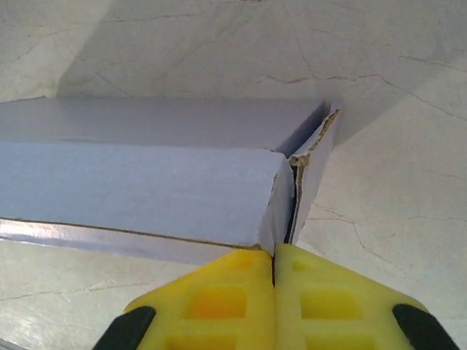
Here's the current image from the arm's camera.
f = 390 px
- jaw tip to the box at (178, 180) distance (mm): 34
